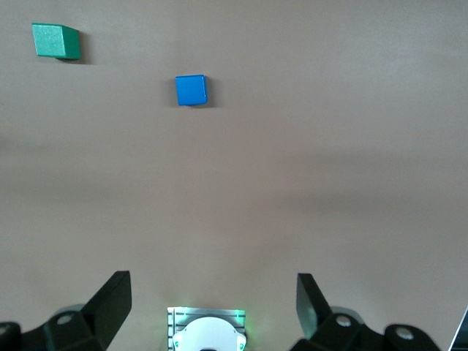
| fingertip move to the blue block at 191,87 | Left: 6.4 centimeters, up: 17.7 centimeters, forward: 35.6 centimeters |
